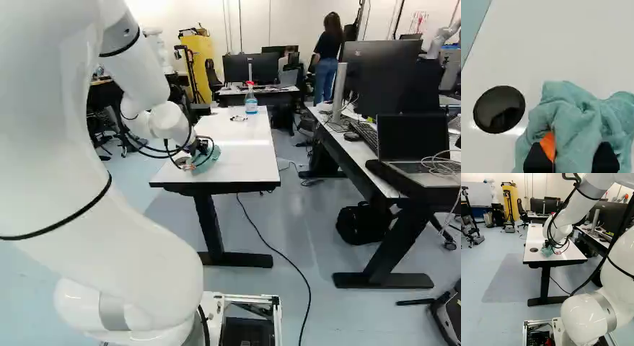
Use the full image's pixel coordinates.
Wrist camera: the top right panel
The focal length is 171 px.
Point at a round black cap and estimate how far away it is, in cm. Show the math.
Position in the image: (499, 110)
Opposite edges: (479, 128), (518, 90)
Size in pixels = √((518 - 479)² + (128 - 90)²) = 54 px
True size ≈ 9.0 cm
Distance = focal length × true size / size in pixels = 171 × 9.0 / 54 = 28.5 cm
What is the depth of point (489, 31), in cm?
36.5
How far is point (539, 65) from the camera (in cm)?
32.8
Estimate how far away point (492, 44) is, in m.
0.351
